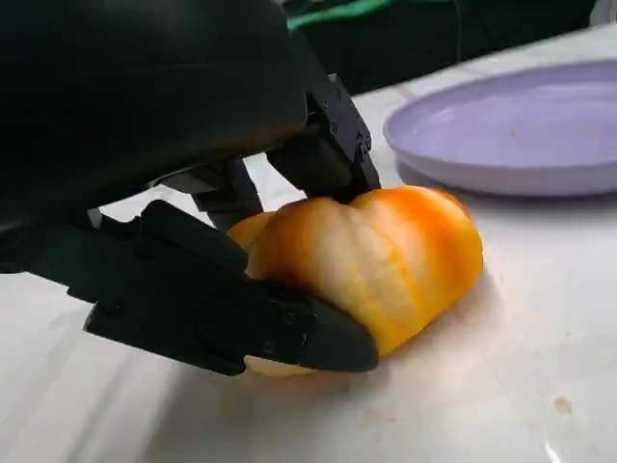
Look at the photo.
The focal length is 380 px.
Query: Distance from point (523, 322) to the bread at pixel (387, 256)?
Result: 57 mm
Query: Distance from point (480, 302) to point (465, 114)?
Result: 200 mm
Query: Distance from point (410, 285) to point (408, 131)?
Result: 180 mm
